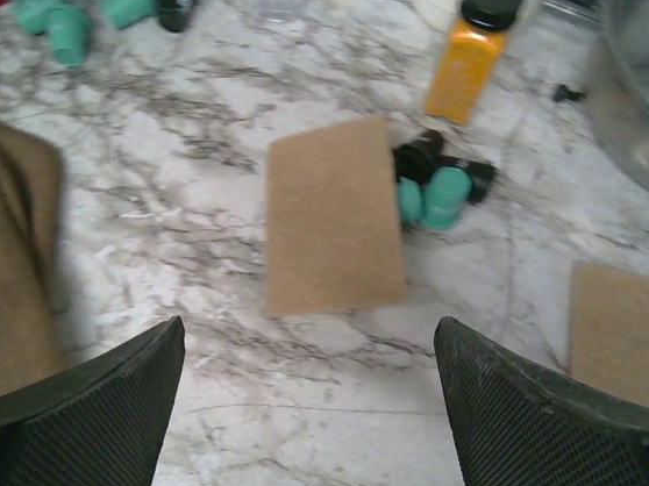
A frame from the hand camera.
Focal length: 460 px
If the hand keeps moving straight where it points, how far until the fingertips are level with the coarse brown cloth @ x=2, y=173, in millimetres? 189 mm ahead.
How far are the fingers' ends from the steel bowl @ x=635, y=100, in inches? Distance is 12.7 in.
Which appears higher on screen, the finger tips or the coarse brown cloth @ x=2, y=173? The coarse brown cloth @ x=2, y=173 is higher in the picture.
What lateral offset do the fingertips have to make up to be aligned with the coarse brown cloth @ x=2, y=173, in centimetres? 22.4 cm to the left, approximately.
